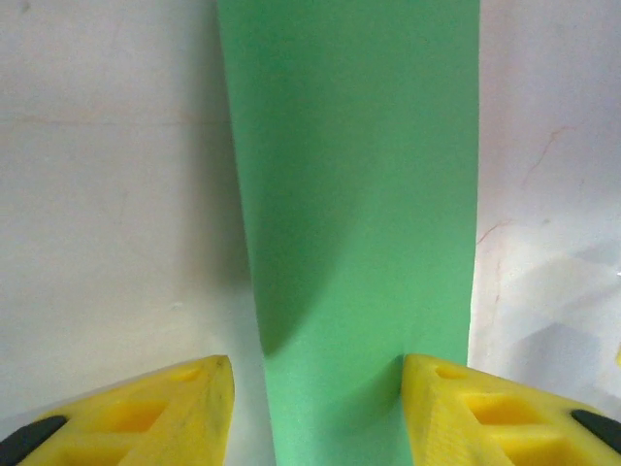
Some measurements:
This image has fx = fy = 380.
Input: What's the camera depth reading for pixel <483, 388>, in m? No need to be exact. Return JSON.
Output: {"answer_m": 0.07}
Input: pixel <602, 133> or pixel <577, 445> nearer to camera
Return JSON.
Output: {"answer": "pixel <577, 445>"}
Input: How far is pixel <240, 23> from me, looking through this camera, in m? No need to be exact. Return JSON.
Output: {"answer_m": 0.08}
Input: How far off is pixel <240, 23> from pixel <233, 391>, in m? No need to be exact. Return JSON.
Output: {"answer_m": 0.08}
